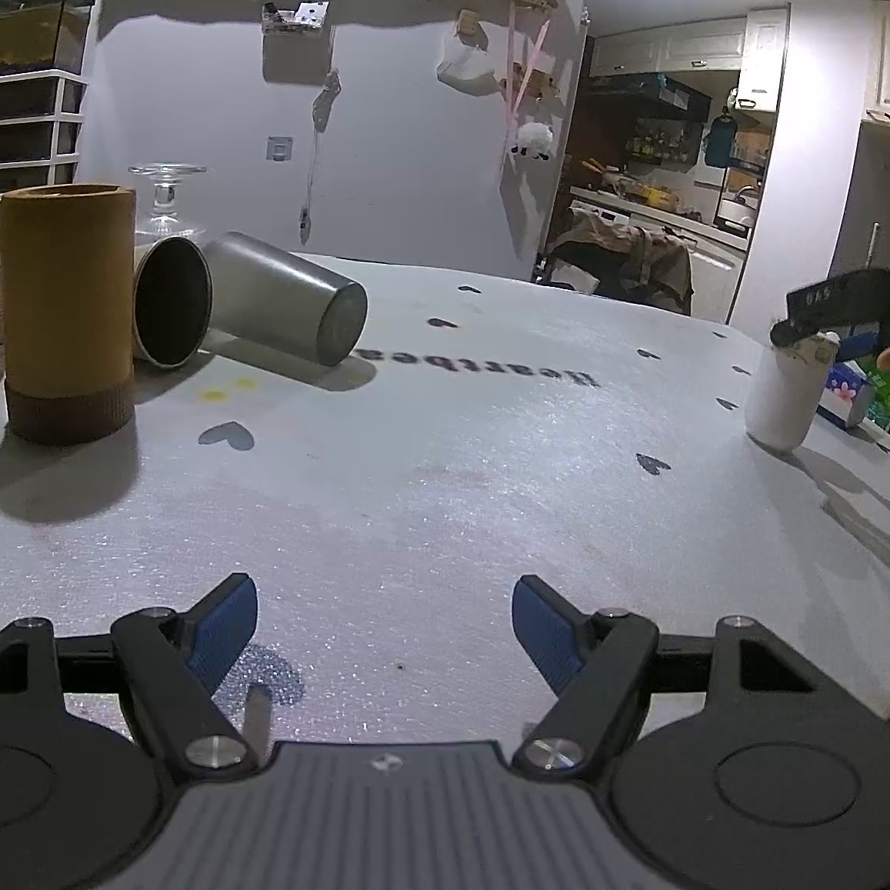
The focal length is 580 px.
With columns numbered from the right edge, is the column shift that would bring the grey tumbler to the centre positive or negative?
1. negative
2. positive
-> 1
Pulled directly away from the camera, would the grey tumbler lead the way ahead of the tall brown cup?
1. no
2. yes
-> 2
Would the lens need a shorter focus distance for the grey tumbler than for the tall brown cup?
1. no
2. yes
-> 1
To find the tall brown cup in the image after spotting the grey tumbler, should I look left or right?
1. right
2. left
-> 2
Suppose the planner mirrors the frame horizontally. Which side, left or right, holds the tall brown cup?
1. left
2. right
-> 2
